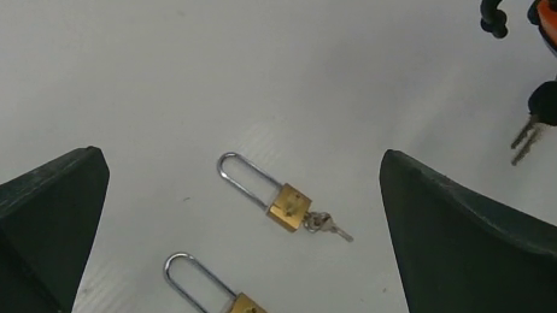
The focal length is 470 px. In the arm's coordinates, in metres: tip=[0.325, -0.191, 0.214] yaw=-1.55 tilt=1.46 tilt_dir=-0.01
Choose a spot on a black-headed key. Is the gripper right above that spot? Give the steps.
Black-headed key: pixel (555, 101)
Going straight down, the gripper lands at: (159, 285)
Offset right in the image ≈ 0.209 m
Offset up in the image ≈ 0.091 m
Image right, in the arm's axes = (cos(yaw), sin(yaw)) = (cos(-1.55), sin(-1.55)) = (0.021, -1.000)
Image up, in the arm's axes = (-sin(yaw), cos(yaw)) = (1.000, 0.021)
Move = offset right * image right + offset up * image up = 0.209 * (0.021, -1.000) + 0.091 * (1.000, 0.021) = (0.095, -0.207) m
Goal = tip + move = (0.325, -0.191) + (0.095, -0.207) = (0.420, -0.398) m
Distance to move = sqrt(0.095^2 + (-0.207)^2) = 0.228 m
Lined up (within 0.02 m)? 0.228 >= 0.02, so no
